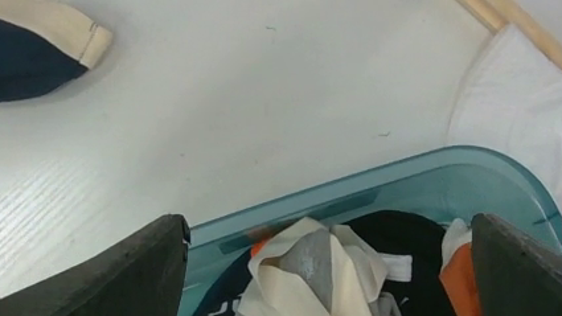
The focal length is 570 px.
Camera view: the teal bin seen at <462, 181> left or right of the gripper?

right

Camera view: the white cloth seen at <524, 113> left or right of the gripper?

right

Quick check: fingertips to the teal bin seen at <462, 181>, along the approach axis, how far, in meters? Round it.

about 0.19 meters

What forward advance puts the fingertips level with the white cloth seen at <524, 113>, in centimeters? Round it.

about 27 centimeters

